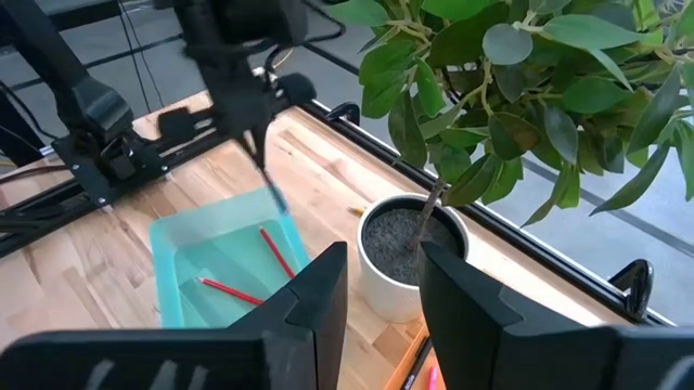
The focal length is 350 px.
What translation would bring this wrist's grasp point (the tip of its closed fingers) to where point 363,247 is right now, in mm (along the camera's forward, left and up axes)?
(297, -1, -42)

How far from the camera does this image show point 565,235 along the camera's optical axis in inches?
66.04

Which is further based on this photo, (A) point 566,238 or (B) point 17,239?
(A) point 566,238

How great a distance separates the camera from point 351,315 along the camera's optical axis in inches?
19.01

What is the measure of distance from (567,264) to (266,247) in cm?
46.8

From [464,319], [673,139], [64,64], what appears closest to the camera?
[464,319]

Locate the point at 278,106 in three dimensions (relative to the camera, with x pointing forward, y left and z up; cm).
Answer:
(42.3, 9.1, 10.6)

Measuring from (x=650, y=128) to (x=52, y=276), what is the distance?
0.67 meters

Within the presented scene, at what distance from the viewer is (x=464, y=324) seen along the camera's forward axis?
0.07 metres

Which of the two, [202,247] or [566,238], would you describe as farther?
[566,238]

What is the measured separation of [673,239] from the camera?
169.5 centimetres

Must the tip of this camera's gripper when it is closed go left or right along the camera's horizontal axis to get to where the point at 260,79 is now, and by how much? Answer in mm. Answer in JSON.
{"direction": "left", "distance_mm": 113}

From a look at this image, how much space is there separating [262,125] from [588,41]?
13.27 inches

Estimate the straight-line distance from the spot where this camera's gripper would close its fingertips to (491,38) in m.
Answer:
0.09

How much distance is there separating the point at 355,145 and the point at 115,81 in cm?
233.9

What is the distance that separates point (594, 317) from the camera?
49.6cm

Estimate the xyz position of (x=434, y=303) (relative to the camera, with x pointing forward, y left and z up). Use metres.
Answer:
(0.089, -0.020, -0.028)

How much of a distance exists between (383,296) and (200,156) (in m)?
0.46

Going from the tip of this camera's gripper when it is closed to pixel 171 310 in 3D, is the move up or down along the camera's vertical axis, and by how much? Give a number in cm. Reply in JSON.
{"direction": "down", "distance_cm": 13.1}

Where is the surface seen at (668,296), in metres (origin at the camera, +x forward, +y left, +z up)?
(1.493, -1.349, -0.435)

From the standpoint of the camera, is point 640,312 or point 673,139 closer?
point 673,139

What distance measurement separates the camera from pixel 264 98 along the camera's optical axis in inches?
15.32

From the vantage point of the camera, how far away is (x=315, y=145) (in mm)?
709

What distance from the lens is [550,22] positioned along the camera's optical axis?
14.3 centimetres

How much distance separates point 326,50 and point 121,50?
151.7 cm

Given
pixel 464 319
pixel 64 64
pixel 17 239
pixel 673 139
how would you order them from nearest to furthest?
pixel 464 319 → pixel 673 139 → pixel 64 64 → pixel 17 239

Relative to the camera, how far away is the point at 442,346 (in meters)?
0.08
